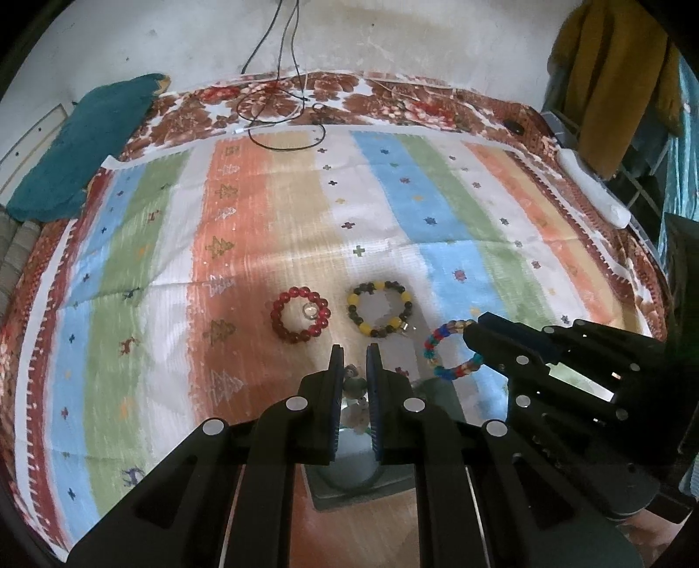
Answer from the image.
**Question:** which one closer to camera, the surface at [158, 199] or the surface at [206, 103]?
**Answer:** the surface at [158, 199]

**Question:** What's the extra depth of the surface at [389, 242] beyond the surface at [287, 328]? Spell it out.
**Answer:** eight centimetres

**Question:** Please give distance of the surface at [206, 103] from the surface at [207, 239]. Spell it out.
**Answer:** sixty centimetres

